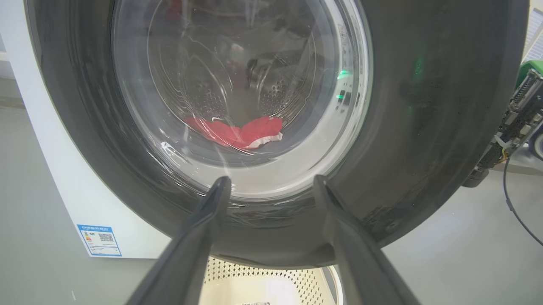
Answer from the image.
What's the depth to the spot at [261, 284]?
~47.9 centimeters

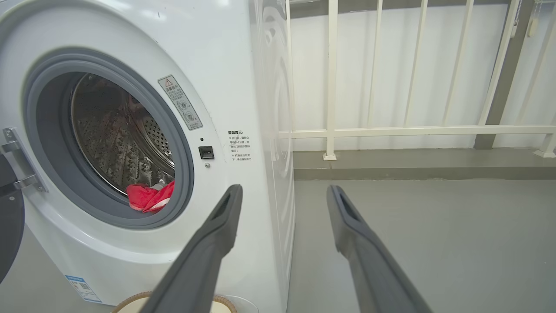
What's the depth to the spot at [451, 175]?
~96.4 centimeters

